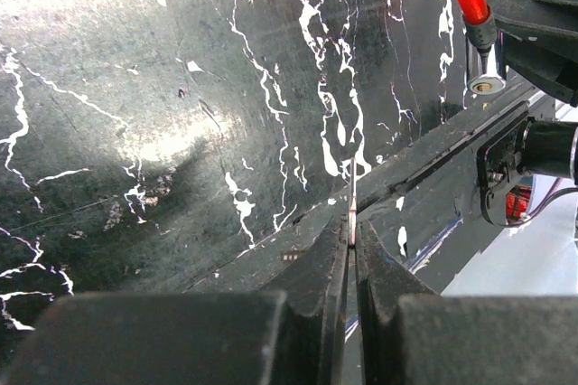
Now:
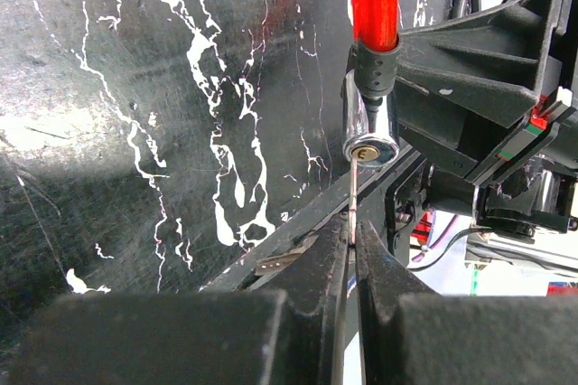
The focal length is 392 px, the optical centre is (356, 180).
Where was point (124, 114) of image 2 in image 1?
[258, 64]
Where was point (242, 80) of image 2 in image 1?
[341, 41]
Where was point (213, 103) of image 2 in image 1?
[319, 58]
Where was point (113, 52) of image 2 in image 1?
[251, 19]
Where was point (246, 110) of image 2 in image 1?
[344, 65]
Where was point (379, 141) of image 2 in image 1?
moved
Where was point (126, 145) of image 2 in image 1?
[260, 87]
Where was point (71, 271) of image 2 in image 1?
[229, 175]
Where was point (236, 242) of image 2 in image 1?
[339, 174]
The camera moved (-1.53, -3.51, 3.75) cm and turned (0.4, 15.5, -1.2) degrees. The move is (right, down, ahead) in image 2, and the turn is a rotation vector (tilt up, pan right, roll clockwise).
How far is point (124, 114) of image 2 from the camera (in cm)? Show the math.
Same point in image 1: (258, 64)
Lens distortion: small
Corrected for the turn = (258, 64) rotated by (-0.4, -15.5, 1.2) degrees = (137, 51)
Disparity in y = 51 − 114 = -63 px
Pixels from centre = 51 − 180 = -129 px
Depth = (focal length × move down − pixels from centre × move ahead) ÷ disparity = (392 × (-3.51) − (-129) × 3.75) ÷ (-63) = (-1375.92 − (-483.75)) ÷ (-63) = -892.17 ÷ (-63) = 14.2 cm
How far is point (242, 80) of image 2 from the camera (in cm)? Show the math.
Same point in image 1: (341, 41)
Lens distortion: small
Corrected for the turn = (341, 41) rotated by (-0.4, -15.5, 1.2) degrees = (234, 36)
Disparity in y = 36 − 80 = -44 px
Pixels from centre = 36 − 180 = -144 px
Depth = (focal length × move down − pixels from centre × move ahead) ÷ disparity = (392 × (-3.51) − (-144) × 3.75) ÷ (-44) = (-1375.92 − (-540)) ÷ (-44) = -835.92 ÷ (-44) = 19.0 cm
